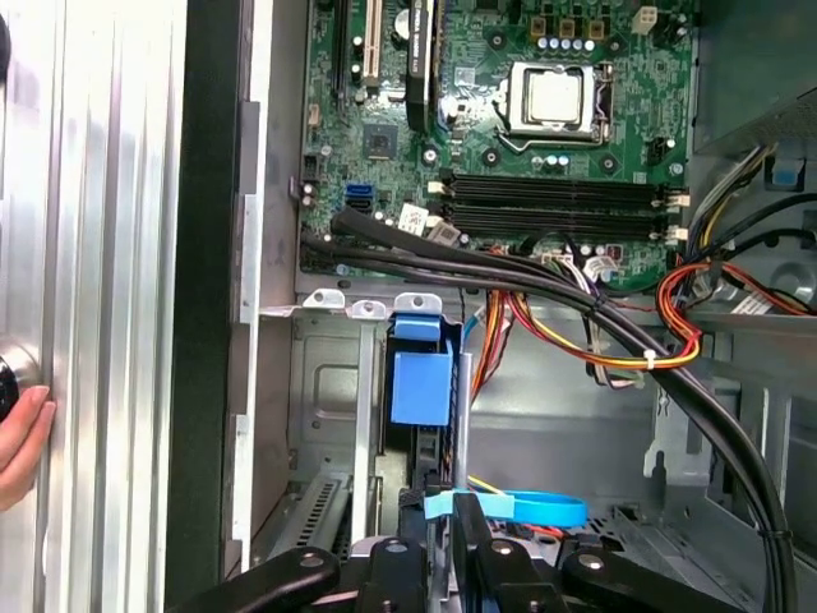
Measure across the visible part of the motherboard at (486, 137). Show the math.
Actual span ≈ 24.5 cm
Opposite edges: (304, 130), (685, 146)
Apparent span = sqrt((685 - 304)^2 + (146 - 130)^2) = 381 px
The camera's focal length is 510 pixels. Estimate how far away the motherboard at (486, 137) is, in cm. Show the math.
Depth = focal length * actual span / apparent span = 510 * 24.5 / 381 = 32.8 cm
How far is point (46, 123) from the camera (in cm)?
34.0
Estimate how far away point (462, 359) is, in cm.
19.5
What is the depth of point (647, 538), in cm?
29.7
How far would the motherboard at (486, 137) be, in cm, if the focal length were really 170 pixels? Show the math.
Depth = focal length * actual span / apparent span = 170 * 24.5 / 381 = 10.9 cm
